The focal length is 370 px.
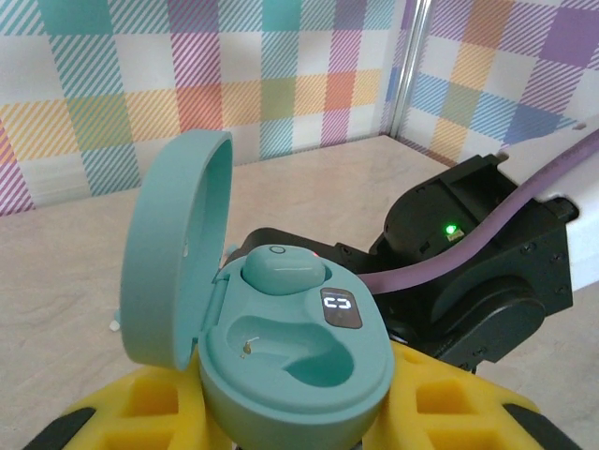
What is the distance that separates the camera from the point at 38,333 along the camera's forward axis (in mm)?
409

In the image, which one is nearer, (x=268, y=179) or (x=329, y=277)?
(x=329, y=277)

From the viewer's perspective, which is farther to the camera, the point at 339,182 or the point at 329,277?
the point at 339,182

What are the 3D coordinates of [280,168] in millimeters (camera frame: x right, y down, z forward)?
(-30, -124, 789)

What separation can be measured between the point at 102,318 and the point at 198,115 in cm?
41.9

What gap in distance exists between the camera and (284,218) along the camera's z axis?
0.632 metres

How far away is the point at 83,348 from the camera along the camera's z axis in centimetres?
39.9

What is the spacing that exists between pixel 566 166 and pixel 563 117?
2.343 ft

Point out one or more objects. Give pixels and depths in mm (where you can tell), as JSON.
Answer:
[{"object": "seated earbud", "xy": [281, 272], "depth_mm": 87}, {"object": "open charging case", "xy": [299, 370]}, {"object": "purple cable", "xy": [506, 208]}]

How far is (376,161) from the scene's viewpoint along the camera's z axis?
85.5cm

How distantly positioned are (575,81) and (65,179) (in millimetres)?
937

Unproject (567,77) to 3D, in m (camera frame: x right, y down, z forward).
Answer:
(0.520, -0.283, 0.691)

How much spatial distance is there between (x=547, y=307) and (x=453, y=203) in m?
0.062

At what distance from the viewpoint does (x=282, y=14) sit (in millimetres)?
696

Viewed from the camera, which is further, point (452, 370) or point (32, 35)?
point (32, 35)

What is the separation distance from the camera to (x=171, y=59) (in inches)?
24.49

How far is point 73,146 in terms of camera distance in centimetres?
60.0

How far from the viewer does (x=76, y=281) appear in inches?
18.80
